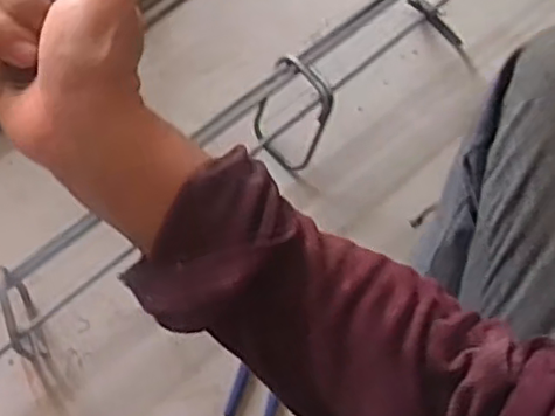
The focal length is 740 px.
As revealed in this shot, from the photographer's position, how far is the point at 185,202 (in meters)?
0.346

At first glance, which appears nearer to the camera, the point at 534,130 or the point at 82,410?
the point at 534,130

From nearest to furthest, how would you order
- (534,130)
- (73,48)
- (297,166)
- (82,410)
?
(73,48)
(534,130)
(82,410)
(297,166)

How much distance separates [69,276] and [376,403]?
0.553 m

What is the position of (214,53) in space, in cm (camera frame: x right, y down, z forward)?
(-8.2, -20.0, 94.6)

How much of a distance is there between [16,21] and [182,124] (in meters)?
0.540

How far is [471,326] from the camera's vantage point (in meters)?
0.362

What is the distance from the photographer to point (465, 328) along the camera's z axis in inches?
14.10

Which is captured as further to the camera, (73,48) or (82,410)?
(82,410)

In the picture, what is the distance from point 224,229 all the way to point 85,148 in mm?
75

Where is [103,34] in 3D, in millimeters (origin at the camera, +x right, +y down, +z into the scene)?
(-80, -79, 332)

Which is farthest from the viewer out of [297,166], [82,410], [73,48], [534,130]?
[297,166]

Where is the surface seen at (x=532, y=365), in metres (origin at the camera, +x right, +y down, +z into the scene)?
(0.115, 0.071, 0.344)

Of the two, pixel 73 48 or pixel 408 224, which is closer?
pixel 73 48

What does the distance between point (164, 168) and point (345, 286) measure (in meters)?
0.102

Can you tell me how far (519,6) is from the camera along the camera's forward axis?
101.0 centimetres

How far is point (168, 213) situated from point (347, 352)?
10.5cm

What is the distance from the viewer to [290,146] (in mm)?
861

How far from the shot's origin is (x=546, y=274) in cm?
48.4

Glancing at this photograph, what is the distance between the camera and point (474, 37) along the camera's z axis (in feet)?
3.433

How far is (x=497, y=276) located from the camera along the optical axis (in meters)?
0.506

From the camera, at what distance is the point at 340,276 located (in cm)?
35.3

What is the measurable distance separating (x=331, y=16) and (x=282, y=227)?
663mm
